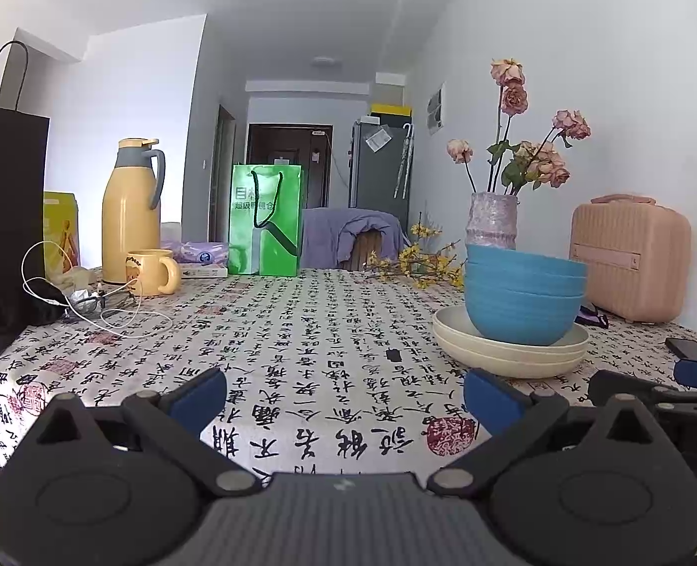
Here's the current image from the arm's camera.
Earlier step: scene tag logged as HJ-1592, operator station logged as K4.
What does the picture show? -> A gripper faces a table with a patterned cloth, holding dishes, flowers, a bag, a mug and other household items in a home.
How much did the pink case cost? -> I can't tell its price from the photo.
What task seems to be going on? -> Possibly handling or tidying tabletop items
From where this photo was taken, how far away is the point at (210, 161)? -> 3.4 metres.
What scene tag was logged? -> HJ-1592
